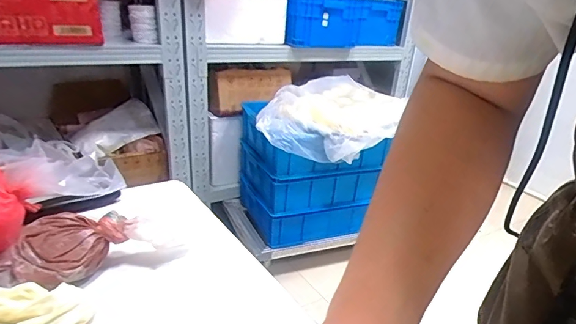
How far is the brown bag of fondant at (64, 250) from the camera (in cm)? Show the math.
Endpoints: (17, 241), (129, 239)
Real size ≈ 9.6 cm
Size in the image = √((129 − 17)² + (241 − 239)²) = 112 px
Focal length ≈ 420 px
Depth = focal length × real size ÷ size in the image = 420 × 9.6 ÷ 112 = 36.0 cm
